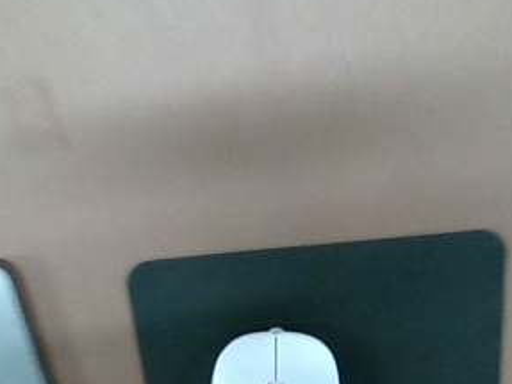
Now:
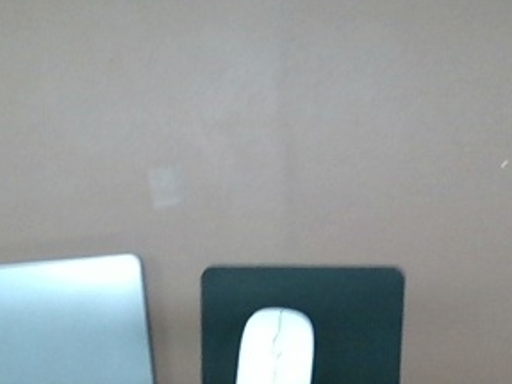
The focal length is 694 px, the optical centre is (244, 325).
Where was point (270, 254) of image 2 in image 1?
[248, 229]
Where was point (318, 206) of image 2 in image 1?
[332, 127]
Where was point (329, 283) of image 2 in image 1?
[362, 270]
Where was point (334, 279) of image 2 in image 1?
[373, 263]
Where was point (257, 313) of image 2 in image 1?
[234, 344]
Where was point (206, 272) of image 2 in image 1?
[134, 274]
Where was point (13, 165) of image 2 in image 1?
out of view
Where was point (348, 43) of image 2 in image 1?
out of view
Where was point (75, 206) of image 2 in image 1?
out of view
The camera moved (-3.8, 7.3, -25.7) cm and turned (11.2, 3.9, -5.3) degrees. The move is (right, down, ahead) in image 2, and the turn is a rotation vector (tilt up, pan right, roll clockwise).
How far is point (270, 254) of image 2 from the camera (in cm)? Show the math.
Match in image 1: (248, 229)
Lens distortion: small
Corrected for the turn = (248, 229) rotated by (-11.2, -3.9, 5.3) degrees = (203, 364)
Shift in y = 364 - 254 = 110 px
Pixels from centre = 364 - 325 = 39 px
Depth = (focal length · move down - pixels from centre · move ahead) / shift = (694 · 7.3 - 39 · (-25.7)) / 110 = (5066.2 - (-1002.3)) / 110 = 6068.5 / 110 = 55.2 cm
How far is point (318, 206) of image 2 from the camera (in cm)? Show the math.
Match in image 1: (332, 127)
Lens distortion: small
Corrected for the turn = (332, 127) rotated by (-11.2, -3.9, 5.3) degrees = (293, 275)
Shift in y = 275 - 206 = 69 px
Pixels from centre = 275 - 325 = -50 px
Depth = (focal length · move down - pixels from centre · move ahead) / shift = (694 · 7.3 - (-50) · (-25.7)) / 69 = (5066.2 - 1285) / 69 = 3781.2 / 69 = 54.8 cm
